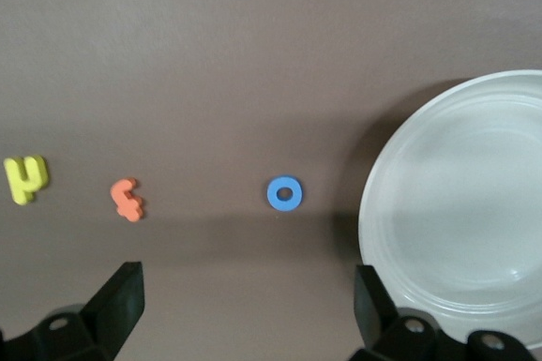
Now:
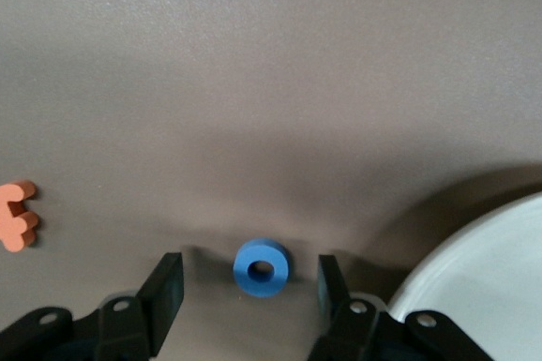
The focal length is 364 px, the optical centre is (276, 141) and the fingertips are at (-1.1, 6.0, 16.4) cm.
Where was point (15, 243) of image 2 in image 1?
[134, 216]
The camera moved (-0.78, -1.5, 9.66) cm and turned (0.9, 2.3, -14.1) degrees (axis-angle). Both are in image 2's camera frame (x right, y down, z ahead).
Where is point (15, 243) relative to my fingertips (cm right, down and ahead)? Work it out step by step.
Same point in image 1: (134, 216)
Lens distortion: small
Without the rotation = (134, 216) rotated by (-0.9, -2.3, 14.1) degrees = (102, 184)
Shift in x = 102 − 15 = 87 px
Pixels from centre = 102 − 276 = -174 px
Depth = (focal length × move right − pixels from centre × move ahead) ÷ shift = (364 × (-0.78) − (-174) × 9.66) ÷ 87 = (-283.92 − (-1680.84)) ÷ 87 = 1396.92 ÷ 87 = 16.1 cm
Right of the camera ≈ -11.7 cm
Down from the camera ≈ 4.6 cm
Offset = (right, down, depth) − fingertips = (-11.7, 4.6, 16.1) − (-1.1, 6.0, 16.4) = (-10.6, -1.4, -0.3) cm
Between the fingers? no
